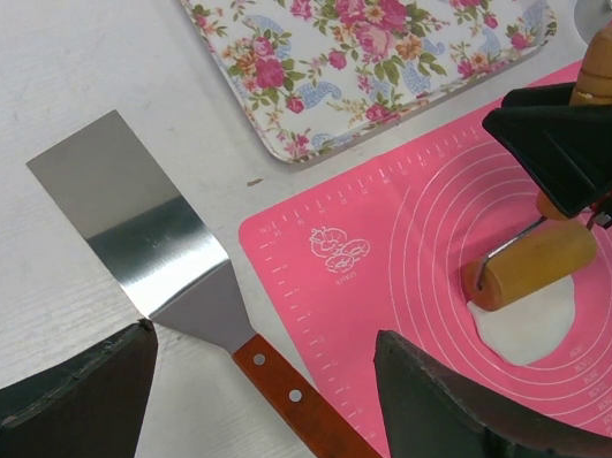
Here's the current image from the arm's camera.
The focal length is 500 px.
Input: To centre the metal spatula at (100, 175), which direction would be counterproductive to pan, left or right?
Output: Right
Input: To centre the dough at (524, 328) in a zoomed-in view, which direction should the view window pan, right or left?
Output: Right
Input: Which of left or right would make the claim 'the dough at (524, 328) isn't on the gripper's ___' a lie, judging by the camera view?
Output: Right
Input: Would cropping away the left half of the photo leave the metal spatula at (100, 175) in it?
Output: No
